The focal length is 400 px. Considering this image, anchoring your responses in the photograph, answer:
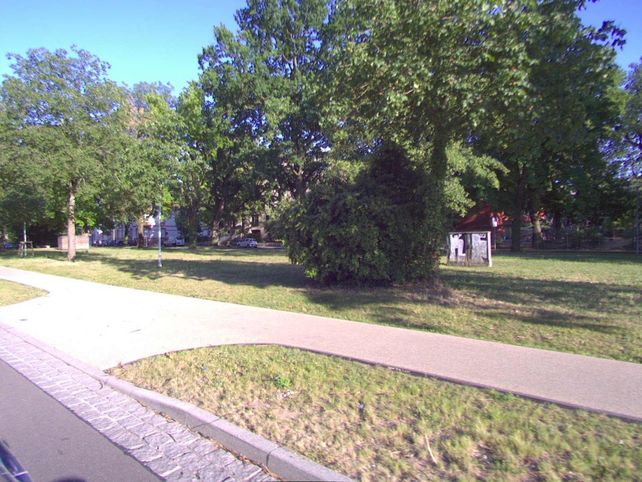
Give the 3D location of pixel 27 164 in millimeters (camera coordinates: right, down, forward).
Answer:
(-12752, -3251, 16879)

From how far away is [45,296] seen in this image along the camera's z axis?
1063cm

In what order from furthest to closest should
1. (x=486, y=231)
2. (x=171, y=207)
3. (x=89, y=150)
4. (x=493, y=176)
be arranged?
(x=171, y=207) > (x=89, y=150) > (x=493, y=176) > (x=486, y=231)

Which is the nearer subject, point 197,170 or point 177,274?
point 177,274

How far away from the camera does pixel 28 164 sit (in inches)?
674

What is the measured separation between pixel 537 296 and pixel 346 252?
3876mm

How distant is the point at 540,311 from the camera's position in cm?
657

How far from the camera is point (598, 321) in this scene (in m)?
5.86

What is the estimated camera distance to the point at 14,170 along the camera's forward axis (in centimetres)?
1865

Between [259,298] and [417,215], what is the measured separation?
4.47m

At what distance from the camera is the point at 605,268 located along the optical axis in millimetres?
13578

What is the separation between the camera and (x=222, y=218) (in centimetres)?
4961

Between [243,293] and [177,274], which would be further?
[177,274]

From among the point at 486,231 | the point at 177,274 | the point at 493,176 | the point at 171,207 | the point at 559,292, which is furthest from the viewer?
the point at 171,207

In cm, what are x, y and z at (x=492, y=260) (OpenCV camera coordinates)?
(632, 71, 1508)

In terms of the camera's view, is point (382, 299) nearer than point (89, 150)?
Yes

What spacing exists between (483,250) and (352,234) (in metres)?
8.46

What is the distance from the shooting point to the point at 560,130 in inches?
282

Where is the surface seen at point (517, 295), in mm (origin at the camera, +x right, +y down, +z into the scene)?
(3897, 1044, 8148)

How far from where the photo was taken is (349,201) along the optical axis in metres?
8.80

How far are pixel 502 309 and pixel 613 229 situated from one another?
62976mm

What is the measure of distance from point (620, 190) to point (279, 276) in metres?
43.3

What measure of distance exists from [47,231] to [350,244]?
6559cm
